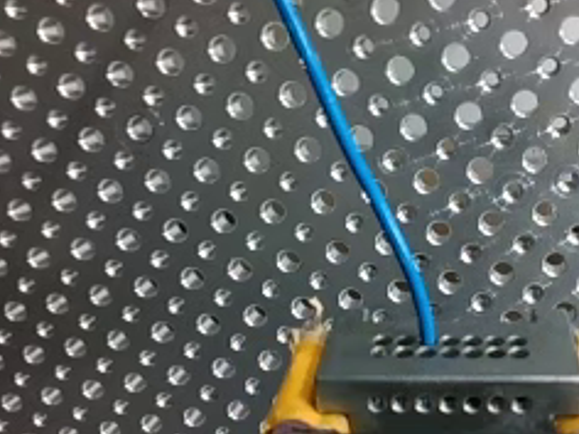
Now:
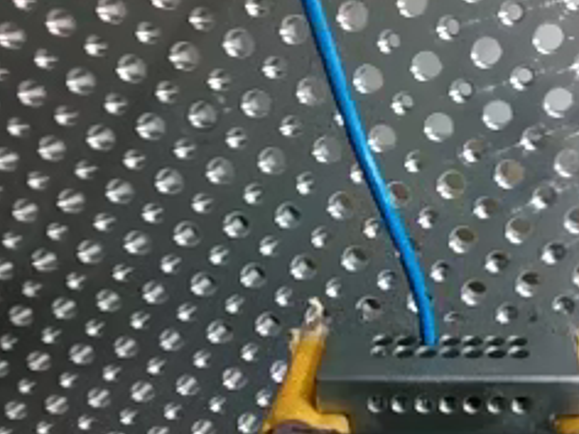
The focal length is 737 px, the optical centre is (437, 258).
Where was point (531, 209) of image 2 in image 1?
[501, 203]
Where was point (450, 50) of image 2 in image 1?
[421, 55]
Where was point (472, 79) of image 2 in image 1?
[443, 82]
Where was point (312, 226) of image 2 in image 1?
[295, 222]
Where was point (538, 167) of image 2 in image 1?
[506, 164]
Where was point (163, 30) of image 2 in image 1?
[151, 38]
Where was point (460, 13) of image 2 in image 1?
[430, 20]
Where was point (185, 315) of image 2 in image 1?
[175, 308]
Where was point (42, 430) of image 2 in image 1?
[39, 421]
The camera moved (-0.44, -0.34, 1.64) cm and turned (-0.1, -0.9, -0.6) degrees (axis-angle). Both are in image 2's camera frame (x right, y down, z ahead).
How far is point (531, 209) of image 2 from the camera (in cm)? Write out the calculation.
In image 1: (501, 203)
Lens distortion: small
Without the rotation = (501, 203) rotated by (0.1, 0.9, 0.6) degrees = (513, 202)
Shift in x = 513 - 531 = -18 px
Pixels from centre = 513 - 437 = 76 px
Depth = (focal length * move right - pixels from centre * move ahead) / shift = (737 * (-0.44) - 76 * 1.64) / (-18) = (-324.28 - 124.64) / (-18) = -448.92 / (-18) = 24.9 cm
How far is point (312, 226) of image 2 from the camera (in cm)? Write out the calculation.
In image 1: (295, 222)
Lens distortion: small
Without the rotation = (295, 222) rotated by (0.1, 0.9, 0.6) degrees = (307, 219)
Shift in y = 219 - 226 = -7 px, too small to triangulate
Depth by eye: about 26.4 cm
